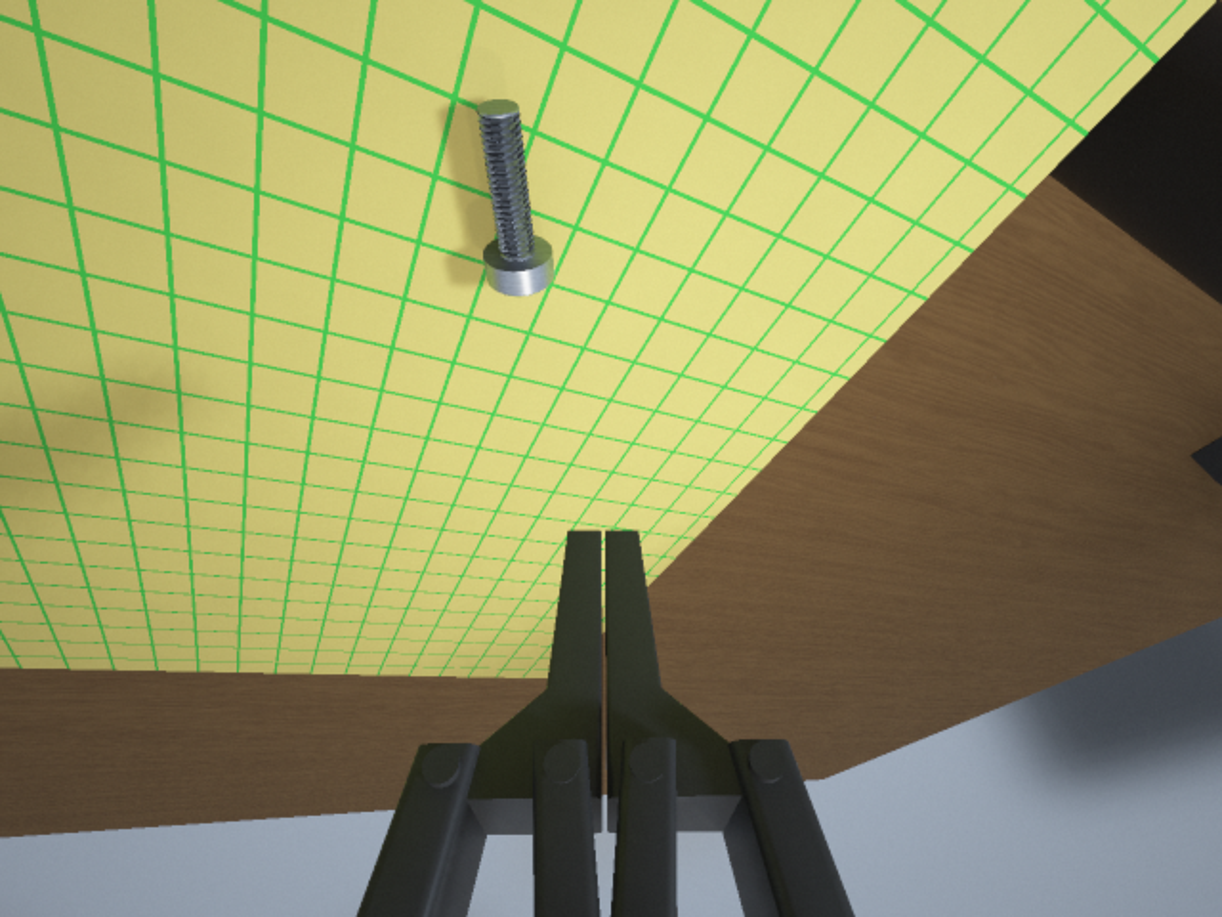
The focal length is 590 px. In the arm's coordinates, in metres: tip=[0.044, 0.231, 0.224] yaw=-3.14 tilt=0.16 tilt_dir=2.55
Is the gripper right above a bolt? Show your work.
Bolt: pixel (516, 245)
Where the gripper would land: (546, 202)
Offset right in the picture ~ -0.011 m
Offset up in the picture ~ -0.006 m
Picture right, in the arm's axes = (cos(yaw), sin(yaw)) = (cos(-3.14), sin(-3.14)) = (-1.000, -0.002)
Picture up, in the arm's axes = (-sin(yaw), cos(yaw)) = (0.002, -1.000)
Move = offset right * picture right + offset up * picture up = -0.011 * (-1.000, -0.002) + (-0.006) * (0.002, -1.000) = (0.011, 0.006) m
Goal = tip + move = (0.044, 0.231) + (0.011, 0.006) = (0.055, 0.237) m
Distance to move = sqrt(0.011**2 + 0.006**2) = 0.013 m
Lined up (within 0.02 m)? 0.013 < 0.02, so yes
